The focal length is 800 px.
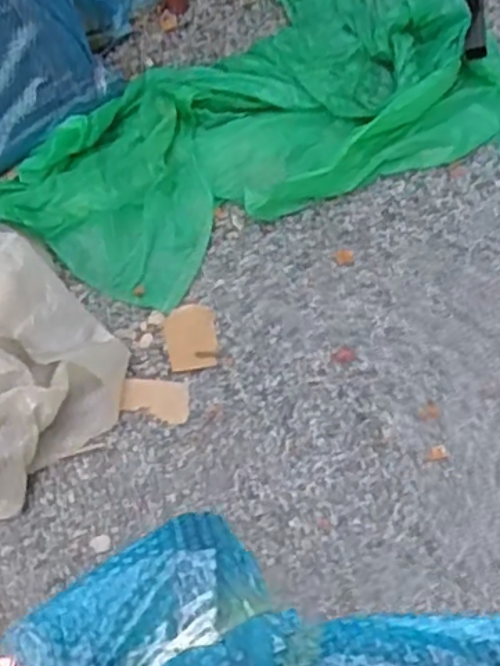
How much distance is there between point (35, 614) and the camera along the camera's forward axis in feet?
1.846

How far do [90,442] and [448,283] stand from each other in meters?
0.724

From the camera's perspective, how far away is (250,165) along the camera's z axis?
160.5 cm

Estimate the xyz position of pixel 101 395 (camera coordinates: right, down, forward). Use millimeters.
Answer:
(-247, 104, 1319)

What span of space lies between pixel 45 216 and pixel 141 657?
1.106 m

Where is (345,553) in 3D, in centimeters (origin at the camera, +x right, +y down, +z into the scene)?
(14.6, 33.8, 123.7)

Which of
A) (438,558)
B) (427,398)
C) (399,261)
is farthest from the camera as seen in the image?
(399,261)

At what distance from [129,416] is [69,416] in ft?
0.325

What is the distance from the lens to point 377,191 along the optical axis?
162.3 centimetres

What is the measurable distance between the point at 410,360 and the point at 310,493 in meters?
0.308

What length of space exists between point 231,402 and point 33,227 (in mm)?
503

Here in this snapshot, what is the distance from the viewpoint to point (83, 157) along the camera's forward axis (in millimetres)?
1571

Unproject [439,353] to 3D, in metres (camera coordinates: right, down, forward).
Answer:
(0.334, 0.037, 1.435)

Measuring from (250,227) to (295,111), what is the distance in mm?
281

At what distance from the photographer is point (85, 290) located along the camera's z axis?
57.40 inches

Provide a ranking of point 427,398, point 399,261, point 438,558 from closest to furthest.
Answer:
point 438,558, point 427,398, point 399,261

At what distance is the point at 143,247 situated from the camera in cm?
149.9

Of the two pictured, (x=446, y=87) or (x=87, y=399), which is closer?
(x=87, y=399)

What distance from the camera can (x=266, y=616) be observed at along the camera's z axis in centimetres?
57.5

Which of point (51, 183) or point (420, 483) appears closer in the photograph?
point (420, 483)

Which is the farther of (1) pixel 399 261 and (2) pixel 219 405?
(1) pixel 399 261

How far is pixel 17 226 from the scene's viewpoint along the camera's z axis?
4.808 ft

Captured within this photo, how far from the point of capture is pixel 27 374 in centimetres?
124.0
